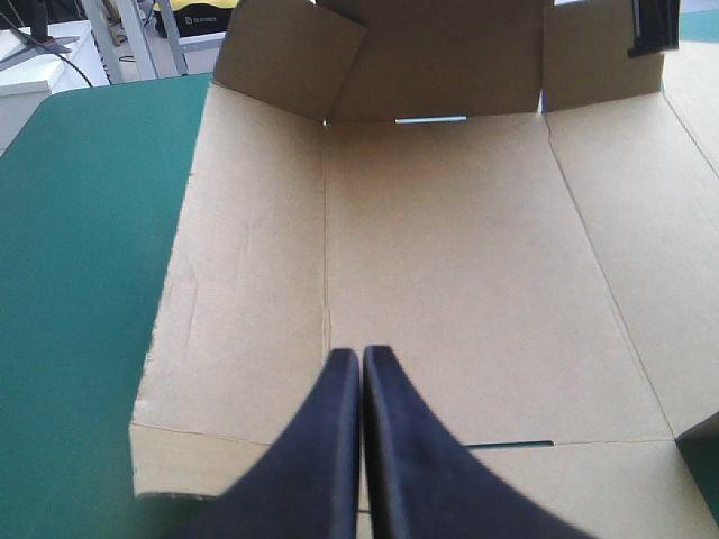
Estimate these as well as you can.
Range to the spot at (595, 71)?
41.4 cm

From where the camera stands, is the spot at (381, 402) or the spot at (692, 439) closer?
the spot at (381, 402)

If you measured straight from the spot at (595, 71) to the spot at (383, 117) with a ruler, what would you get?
16.0 cm

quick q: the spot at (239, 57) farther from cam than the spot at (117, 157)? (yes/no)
no

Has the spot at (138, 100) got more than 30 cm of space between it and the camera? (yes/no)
yes

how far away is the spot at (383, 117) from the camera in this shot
44.3 cm

